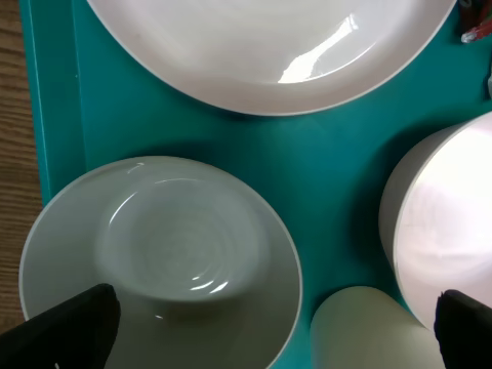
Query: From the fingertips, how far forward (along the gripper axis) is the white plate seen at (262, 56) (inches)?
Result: Still 4.3 in.
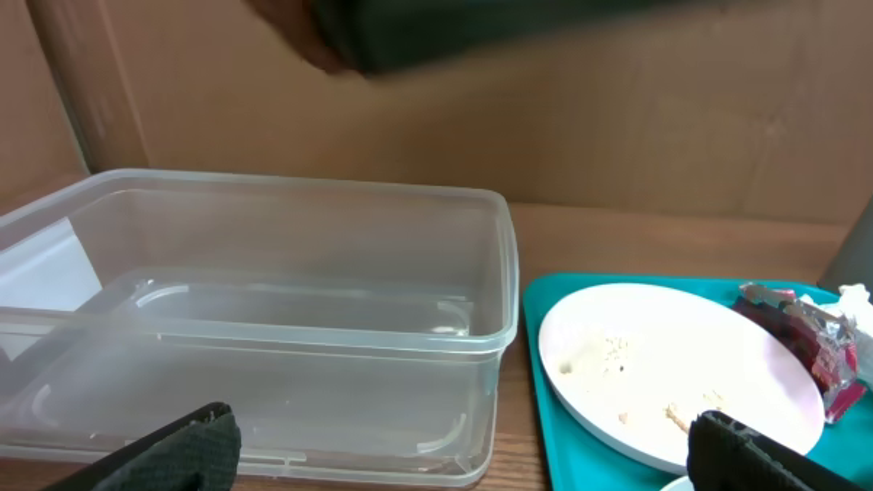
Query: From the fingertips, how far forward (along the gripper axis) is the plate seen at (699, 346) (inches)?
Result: Still 9.2 in.
